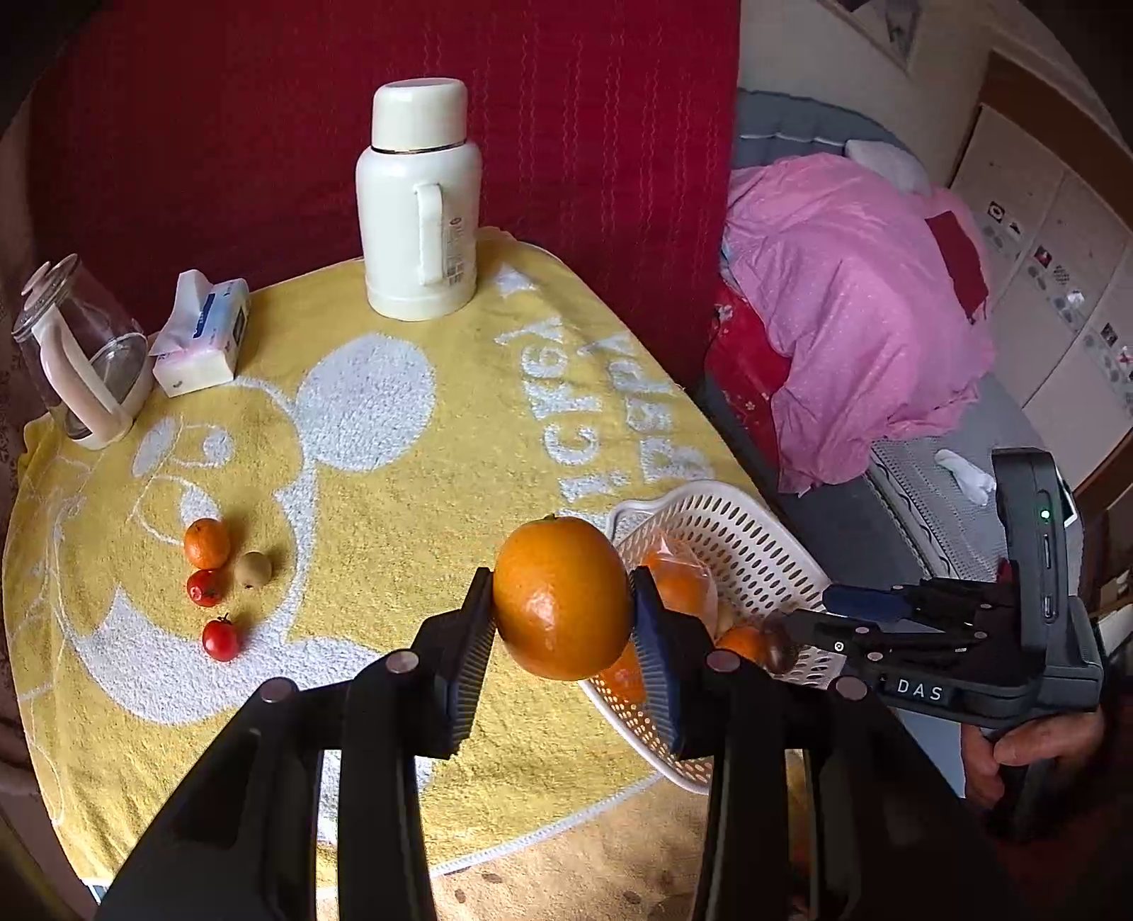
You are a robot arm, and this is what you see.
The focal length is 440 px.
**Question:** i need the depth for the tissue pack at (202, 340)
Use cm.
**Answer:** 30.7 centimetres

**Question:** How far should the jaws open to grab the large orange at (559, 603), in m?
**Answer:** 0.035 metres

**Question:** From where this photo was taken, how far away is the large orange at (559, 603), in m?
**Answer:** 0.099 metres

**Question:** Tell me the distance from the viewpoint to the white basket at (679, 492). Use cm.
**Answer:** 26.8 centimetres

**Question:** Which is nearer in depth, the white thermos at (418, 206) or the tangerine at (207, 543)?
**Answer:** the tangerine

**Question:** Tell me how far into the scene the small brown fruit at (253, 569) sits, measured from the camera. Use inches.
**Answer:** 9.5 inches

